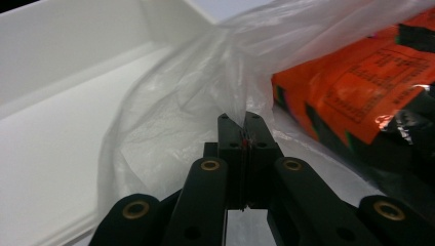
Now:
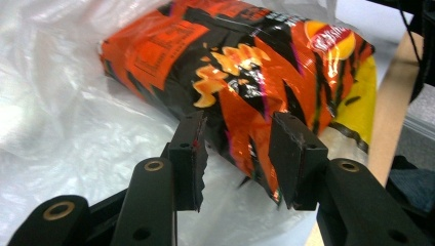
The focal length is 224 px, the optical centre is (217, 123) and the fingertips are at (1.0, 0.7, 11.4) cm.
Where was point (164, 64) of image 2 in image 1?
[380, 109]
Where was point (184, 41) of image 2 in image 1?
[414, 79]
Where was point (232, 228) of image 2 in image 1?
out of view
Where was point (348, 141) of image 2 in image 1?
out of view
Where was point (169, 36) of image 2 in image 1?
[383, 69]
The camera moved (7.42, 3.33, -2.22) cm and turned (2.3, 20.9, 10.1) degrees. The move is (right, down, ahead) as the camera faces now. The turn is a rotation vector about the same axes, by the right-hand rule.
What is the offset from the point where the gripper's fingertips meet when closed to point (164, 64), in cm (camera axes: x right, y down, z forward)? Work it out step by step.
Same point in image 1: (380, 109)
Lens distortion: small
With the camera's turn undone = (380, 109) rotated by (-2.3, -20.9, -10.1) degrees = (274, 102)
Shift in x = 274 − 164 = 110 px
Pixels from centre = 274 − 217 = 57 px
Depth = (focal length × move right − pixels from centre × move ahead) / shift = (224 × 7.42 − 57 × (-2.22)) / 110 = (1662.08 − (-126.54)) / 110 = 1788.62 / 110 = 16.3 cm
Right of the camera = (x − centre x) × depth / focal length = (164 − 217) × 16.3 / 224 = -3.9 cm
Down from the camera = (y − centre y) × depth / focal length = (64 − 123) × 16.3 / 224 = -4.3 cm
Offset = (right, down, depth) − fingertips = (-3.9, -4.3, 16.3) − (1.0, 0.7, 11.4) = (-4.9, -5.0, 4.9) cm
If I closed now, would that point be between the fingertips? no
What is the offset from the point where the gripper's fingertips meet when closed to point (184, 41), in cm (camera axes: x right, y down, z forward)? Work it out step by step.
Same point in image 1: (414, 79)
Lens distortion: small
With the camera's turn undone = (414, 79) rotated by (-2.3, -20.9, -10.1) degrees = (293, 75)
Shift in x = 293 − 184 = 109 px
Pixels from centre = 293 − 217 = 76 px
Depth = (focal length × move right − pixels from centre × move ahead) / shift = (224 × 7.42 − 76 × (-2.22)) / 109 = (1662.08 − (-168.72)) / 109 = 1830.8 / 109 = 16.8 cm
Right of the camera = (x − centre x) × depth / focal length = (184 − 217) × 16.8 / 224 = -2.5 cm
Down from the camera = (y − centre y) × depth / focal length = (41 − 123) × 16.8 / 224 = -6.2 cm
Offset = (right, down, depth) − fingertips = (-2.5, -6.2, 16.8) − (1.0, 0.7, 11.4) = (-3.5, -6.9, 5.4) cm
If I closed now, would that point be between the fingertips? no
